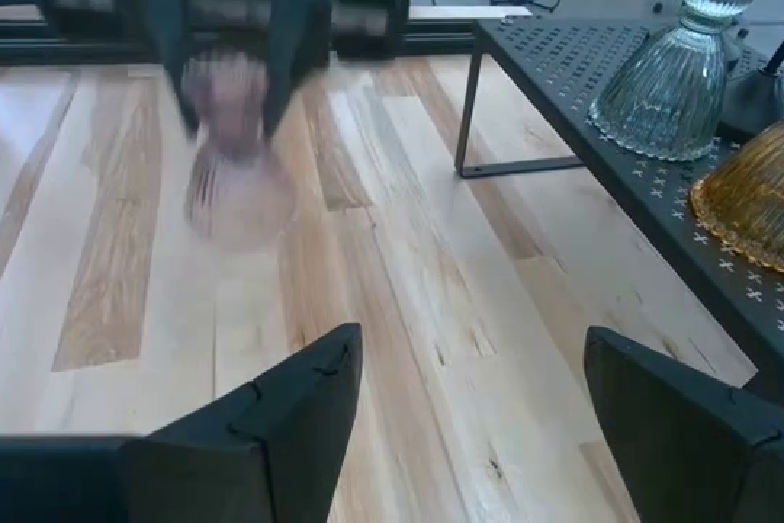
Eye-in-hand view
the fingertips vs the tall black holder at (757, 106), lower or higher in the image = lower
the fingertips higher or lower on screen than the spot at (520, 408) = higher
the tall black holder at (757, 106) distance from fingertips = 26.2 cm
